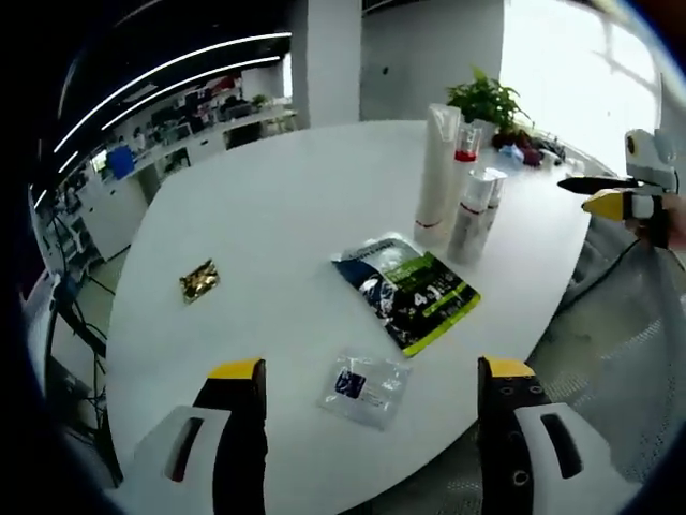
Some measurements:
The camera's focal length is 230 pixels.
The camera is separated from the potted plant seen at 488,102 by 64.9 centimetres.
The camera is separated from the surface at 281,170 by 53.3 centimetres.
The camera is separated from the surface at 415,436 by 14.2 centimetres.
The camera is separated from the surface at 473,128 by 22.8 centimetres.
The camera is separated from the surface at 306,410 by 15.8 centimetres.
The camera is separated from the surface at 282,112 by 207.3 centimetres.
